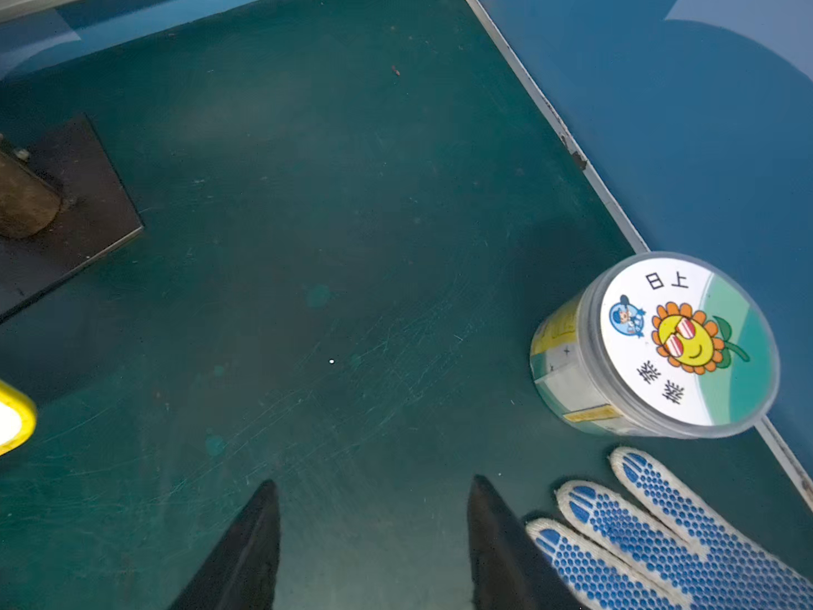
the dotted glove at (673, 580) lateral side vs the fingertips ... right
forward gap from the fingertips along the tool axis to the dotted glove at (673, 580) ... 6.4 cm
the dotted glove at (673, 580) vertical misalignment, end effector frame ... 14.1 cm down
